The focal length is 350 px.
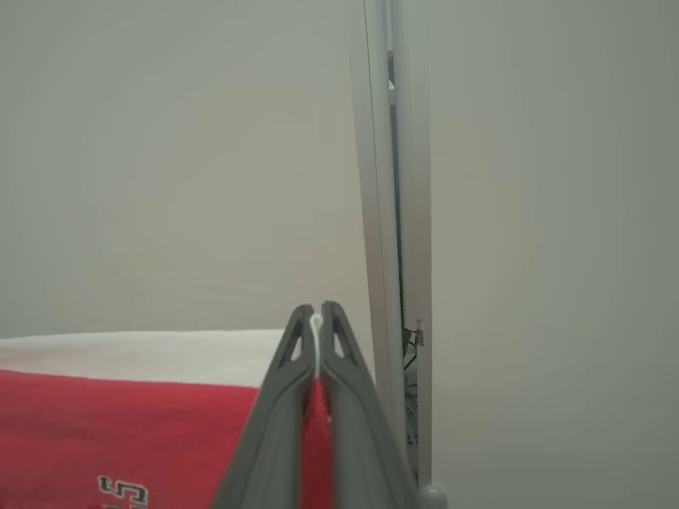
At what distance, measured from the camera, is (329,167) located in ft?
1.300

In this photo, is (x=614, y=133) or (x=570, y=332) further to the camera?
(x=570, y=332)

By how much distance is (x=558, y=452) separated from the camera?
402 mm

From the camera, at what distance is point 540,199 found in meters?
0.350

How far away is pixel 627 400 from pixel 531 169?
0.862 feet

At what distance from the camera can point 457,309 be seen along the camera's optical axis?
402mm

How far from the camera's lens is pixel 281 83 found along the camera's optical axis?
378mm

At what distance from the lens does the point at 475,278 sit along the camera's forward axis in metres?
0.386

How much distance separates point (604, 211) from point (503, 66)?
0.162 metres

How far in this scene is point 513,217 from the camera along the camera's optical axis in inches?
14.19

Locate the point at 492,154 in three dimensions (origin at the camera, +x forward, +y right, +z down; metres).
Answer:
(0.349, 0.144, -0.094)

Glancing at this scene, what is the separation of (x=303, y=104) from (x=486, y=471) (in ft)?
1.652

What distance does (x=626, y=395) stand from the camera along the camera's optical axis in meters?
0.366

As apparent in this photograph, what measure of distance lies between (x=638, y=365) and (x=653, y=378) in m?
0.019

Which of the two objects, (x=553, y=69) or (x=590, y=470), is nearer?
(x=553, y=69)

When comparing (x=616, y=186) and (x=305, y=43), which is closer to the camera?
(x=616, y=186)

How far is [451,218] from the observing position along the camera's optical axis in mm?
374

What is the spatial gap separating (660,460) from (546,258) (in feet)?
0.841

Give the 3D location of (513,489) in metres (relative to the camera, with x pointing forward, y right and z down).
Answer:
(0.433, 0.223, 0.301)

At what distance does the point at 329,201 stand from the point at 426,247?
12.0 cm

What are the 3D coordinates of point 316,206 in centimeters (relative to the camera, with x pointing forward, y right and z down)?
(41.4, -2.8, -5.6)
